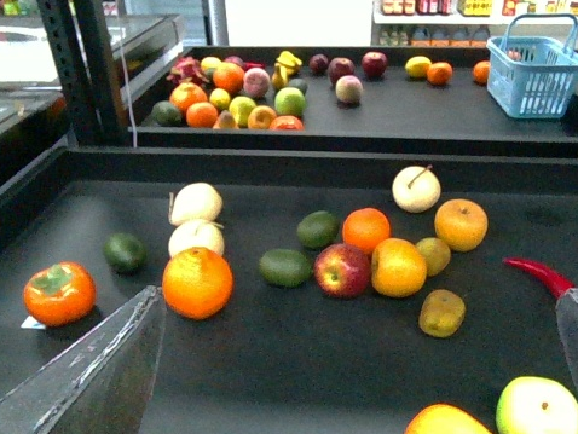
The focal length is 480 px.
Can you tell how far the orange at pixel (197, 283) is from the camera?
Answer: It's about 65.6 centimetres away.
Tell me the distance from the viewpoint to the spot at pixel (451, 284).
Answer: 72.6 centimetres or so.
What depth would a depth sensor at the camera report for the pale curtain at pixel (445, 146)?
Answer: This photo doesn't show any pale curtain.
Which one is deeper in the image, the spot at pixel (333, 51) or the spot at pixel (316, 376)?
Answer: The spot at pixel (333, 51) is the farther one.
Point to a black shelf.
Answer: (295, 386)
